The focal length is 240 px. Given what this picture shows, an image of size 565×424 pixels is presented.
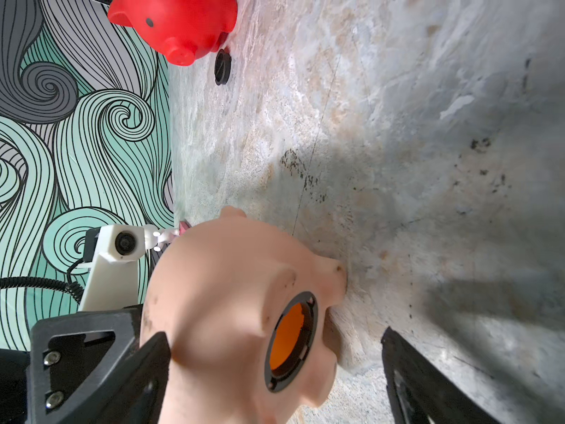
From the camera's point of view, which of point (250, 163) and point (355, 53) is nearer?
point (355, 53)

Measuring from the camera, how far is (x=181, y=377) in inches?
3.51

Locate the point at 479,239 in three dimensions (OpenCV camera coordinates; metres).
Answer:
(0.074, 0.009, 0.093)

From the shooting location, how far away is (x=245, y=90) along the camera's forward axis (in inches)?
9.19

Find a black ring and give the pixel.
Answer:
(291, 341)

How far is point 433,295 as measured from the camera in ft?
0.349

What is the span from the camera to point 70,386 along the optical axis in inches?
5.34

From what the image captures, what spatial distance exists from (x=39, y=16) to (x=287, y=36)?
0.634 metres

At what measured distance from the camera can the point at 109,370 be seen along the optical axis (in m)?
0.129

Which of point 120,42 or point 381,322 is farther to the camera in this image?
point 120,42

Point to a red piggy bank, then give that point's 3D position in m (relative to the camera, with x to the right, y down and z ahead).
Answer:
[179, 25], at (-0.096, -0.162, 0.215)

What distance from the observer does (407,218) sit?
0.374 feet

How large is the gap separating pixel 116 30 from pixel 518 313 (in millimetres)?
786

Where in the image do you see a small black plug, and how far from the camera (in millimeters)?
(222,68), 266 millimeters

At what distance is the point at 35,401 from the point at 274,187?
0.617 ft

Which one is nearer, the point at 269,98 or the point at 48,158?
the point at 269,98

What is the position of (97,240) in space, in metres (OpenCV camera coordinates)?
(-0.167, 0.024, 0.206)

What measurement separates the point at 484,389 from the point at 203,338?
4.21 inches

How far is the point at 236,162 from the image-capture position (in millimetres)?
256

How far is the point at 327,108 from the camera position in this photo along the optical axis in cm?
15.0
